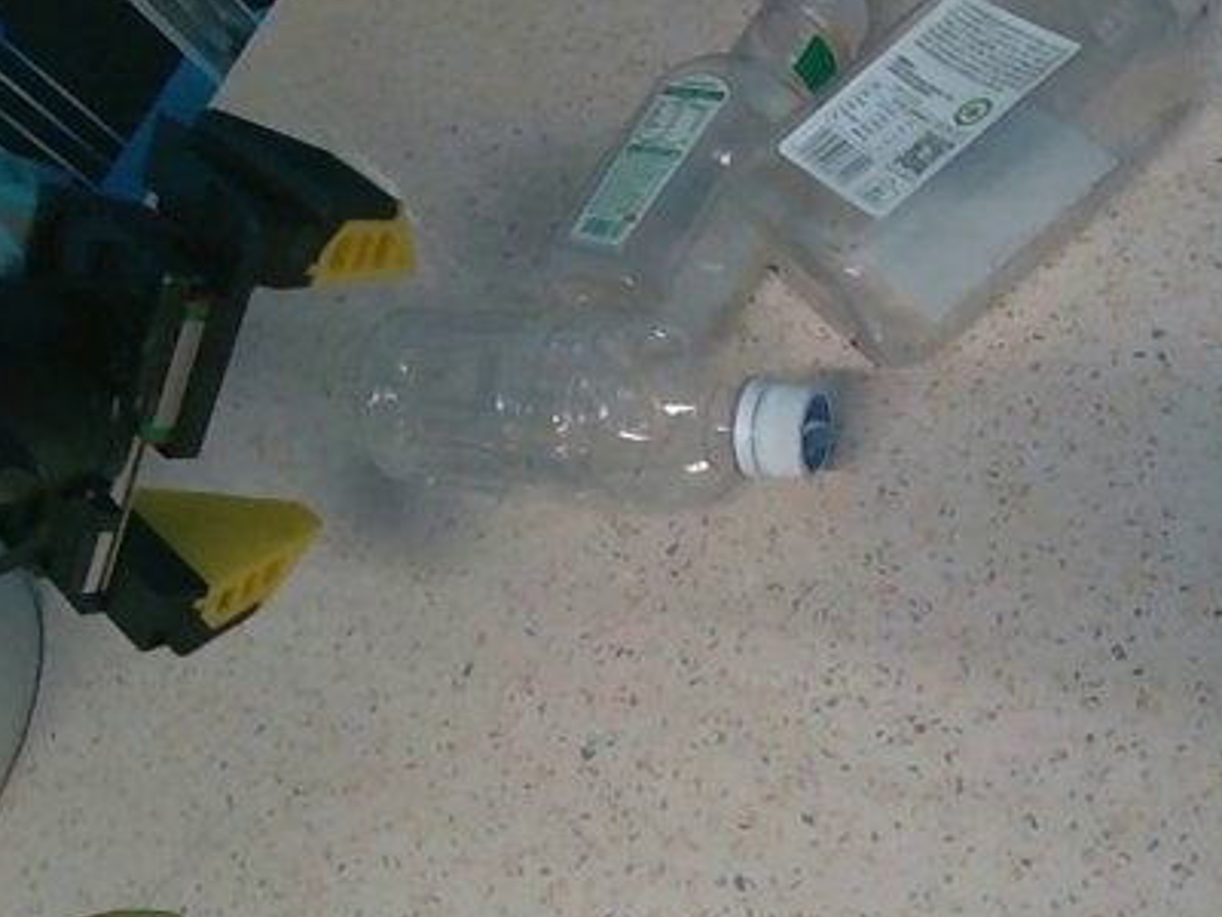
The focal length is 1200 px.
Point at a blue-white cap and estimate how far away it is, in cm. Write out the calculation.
Pixel: (783, 429)
Opposite edges: (734, 429), (835, 429)
Span in pixels = 835 − 734 = 101 px
Physical span ≈ 3.3 cm
Depth = focal length × physical span / span in pixels = 1200 × 3.3 / 101 = 39.2 cm
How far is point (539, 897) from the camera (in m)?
0.363
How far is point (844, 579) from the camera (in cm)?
37.2
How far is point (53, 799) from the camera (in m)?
0.478
